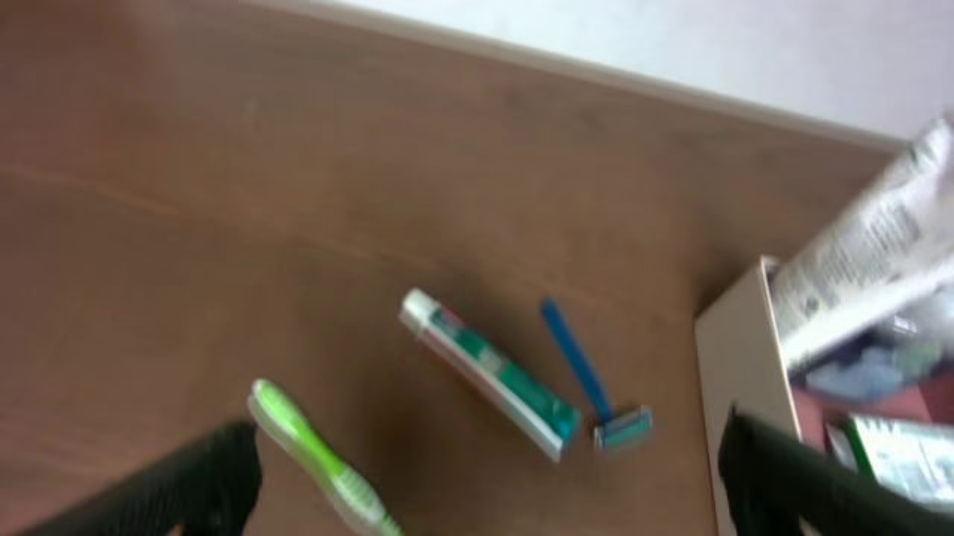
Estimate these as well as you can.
Input: Which side of the fingers is the green toothbrush on, and how far over?
Output: Left: 126 millimetres.
Input: Which side of the fingers is the small toothpaste tube at (541, 414) on, and how far over?
Output: Right: 41 millimetres.
Input: Compute the distance along the gripper's forward axis from the finger tips to the green toothbrush.
Output: 159 millimetres.
Input: Along the direction of approach, how far does the small toothpaste tube at (541, 414) lie ahead of the tips?
Output: 176 millimetres.
